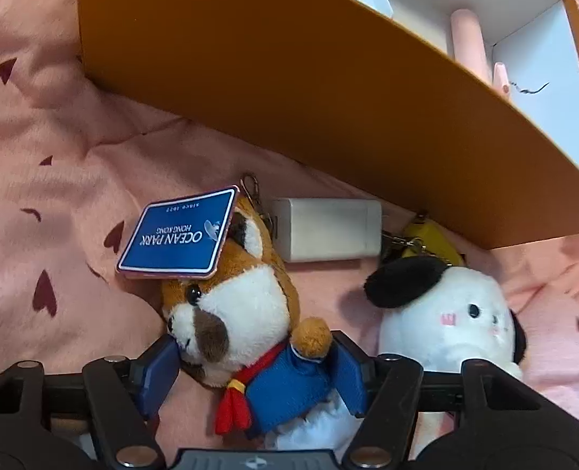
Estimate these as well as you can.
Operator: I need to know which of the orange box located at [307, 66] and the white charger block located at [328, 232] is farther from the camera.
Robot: The white charger block
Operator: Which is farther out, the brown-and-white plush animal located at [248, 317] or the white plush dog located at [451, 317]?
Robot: The white plush dog
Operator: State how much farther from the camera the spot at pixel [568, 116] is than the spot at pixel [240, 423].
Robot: 4.0 inches
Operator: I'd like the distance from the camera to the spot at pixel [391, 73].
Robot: 5.4 inches
